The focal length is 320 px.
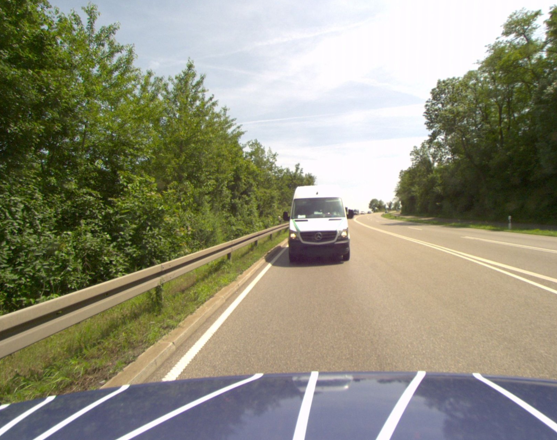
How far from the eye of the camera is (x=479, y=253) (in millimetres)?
10551

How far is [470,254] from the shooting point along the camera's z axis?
34.4 feet

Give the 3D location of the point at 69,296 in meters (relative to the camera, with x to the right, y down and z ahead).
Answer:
(-3.78, 1.40, 6.36)

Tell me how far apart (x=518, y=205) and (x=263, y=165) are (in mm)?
26895

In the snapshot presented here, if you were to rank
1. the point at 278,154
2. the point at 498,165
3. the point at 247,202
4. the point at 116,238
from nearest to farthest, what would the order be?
the point at 116,238 < the point at 247,202 < the point at 498,165 < the point at 278,154

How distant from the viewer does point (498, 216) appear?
108 feet

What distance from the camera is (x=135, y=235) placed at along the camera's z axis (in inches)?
334

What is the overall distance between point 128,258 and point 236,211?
11.0 m

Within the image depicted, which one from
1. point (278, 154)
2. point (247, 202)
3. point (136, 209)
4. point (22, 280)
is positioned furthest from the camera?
point (278, 154)

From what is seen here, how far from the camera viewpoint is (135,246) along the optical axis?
8.41 metres

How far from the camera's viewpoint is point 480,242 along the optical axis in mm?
14014

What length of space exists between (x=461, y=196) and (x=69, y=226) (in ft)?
165

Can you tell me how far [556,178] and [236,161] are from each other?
86.6ft

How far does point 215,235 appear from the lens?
13031 millimetres

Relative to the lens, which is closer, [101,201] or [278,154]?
[101,201]

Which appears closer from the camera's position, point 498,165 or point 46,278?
point 46,278

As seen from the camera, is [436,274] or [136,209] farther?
[136,209]

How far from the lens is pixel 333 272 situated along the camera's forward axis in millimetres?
8592

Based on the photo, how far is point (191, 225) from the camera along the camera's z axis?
11.8m

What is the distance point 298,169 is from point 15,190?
51.8 m

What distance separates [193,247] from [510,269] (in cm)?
1012

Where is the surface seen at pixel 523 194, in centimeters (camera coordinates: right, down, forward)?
(2449, -257, 2869)

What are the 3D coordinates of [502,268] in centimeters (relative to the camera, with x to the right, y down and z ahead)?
(604, 131, 783)
